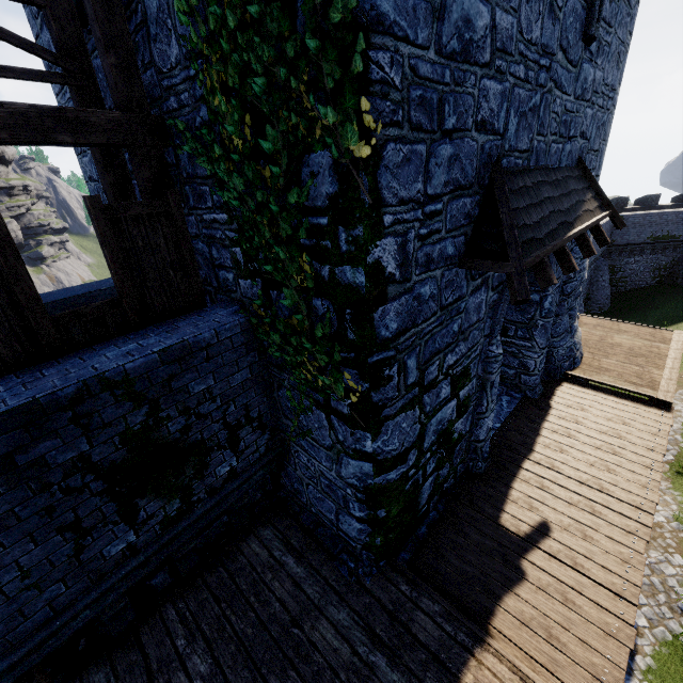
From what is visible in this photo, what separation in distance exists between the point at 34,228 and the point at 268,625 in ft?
307

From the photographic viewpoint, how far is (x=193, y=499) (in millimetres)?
4871

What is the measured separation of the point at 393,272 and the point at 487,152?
2.28 m

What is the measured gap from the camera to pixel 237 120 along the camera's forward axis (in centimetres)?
360

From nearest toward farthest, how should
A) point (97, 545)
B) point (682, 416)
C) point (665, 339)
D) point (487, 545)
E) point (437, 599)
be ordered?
point (97, 545)
point (437, 599)
point (487, 545)
point (665, 339)
point (682, 416)

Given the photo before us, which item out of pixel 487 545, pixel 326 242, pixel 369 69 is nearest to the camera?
pixel 369 69

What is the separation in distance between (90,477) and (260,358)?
97.2 inches

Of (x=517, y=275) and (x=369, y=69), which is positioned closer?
(x=369, y=69)

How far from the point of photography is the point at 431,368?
15.8 feet

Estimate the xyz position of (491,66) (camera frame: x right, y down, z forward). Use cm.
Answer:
(172, -315, 392)

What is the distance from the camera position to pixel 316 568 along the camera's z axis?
5.52m

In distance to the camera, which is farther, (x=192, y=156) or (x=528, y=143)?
(x=528, y=143)

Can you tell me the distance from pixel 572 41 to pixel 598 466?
7.72 metres

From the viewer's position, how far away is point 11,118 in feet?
11.9

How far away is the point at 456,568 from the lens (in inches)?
215

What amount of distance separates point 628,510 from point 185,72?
967cm

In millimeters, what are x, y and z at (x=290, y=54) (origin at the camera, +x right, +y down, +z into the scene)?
(-424, -2398, 2857)

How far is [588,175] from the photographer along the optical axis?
7.42m

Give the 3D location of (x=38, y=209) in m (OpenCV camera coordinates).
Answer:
(-63.62, -27.72, 71.81)

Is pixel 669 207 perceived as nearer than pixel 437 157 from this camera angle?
No

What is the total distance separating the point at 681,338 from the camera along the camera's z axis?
11227mm

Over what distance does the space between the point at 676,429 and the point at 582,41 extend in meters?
17.1

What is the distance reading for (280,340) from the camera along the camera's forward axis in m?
4.51
